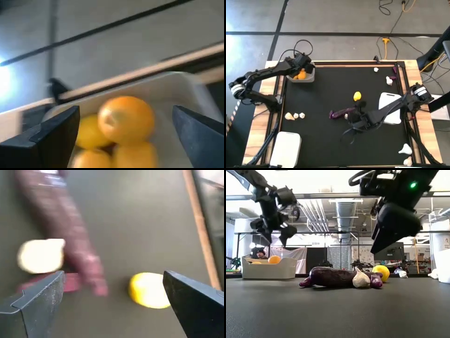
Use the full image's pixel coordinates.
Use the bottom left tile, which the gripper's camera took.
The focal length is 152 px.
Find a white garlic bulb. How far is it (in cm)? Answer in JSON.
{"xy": [41, 256], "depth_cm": 14.7}
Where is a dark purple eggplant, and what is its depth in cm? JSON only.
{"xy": [64, 231], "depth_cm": 15.4}
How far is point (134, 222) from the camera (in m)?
0.266
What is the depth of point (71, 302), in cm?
18.1
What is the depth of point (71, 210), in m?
0.162
